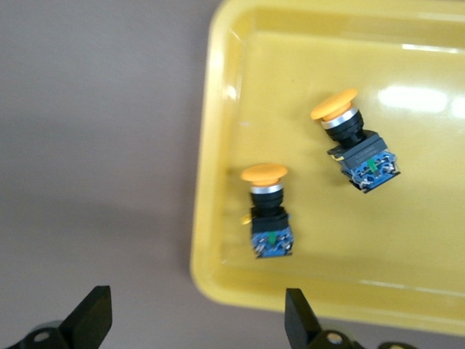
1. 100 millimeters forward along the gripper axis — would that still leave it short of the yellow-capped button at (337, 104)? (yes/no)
no
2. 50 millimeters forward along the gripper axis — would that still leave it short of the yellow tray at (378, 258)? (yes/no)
yes
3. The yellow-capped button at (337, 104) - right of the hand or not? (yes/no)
yes
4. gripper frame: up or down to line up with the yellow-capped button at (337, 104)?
up
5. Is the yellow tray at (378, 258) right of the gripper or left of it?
right
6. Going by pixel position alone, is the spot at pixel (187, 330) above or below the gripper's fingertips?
below
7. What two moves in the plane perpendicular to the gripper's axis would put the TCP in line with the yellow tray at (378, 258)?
right: 165 millimeters, down: 25 millimeters
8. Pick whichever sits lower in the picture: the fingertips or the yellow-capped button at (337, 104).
the fingertips
